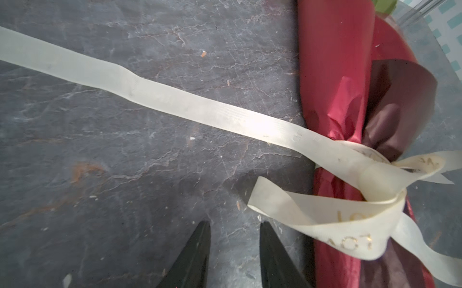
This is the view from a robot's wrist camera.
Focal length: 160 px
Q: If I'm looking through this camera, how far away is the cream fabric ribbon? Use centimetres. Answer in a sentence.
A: It's 9.3 centimetres away.
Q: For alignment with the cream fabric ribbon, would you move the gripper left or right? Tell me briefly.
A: Right, that's it.
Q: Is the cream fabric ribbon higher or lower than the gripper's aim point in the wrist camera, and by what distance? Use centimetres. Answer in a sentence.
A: Move 0.8 centimetres up.
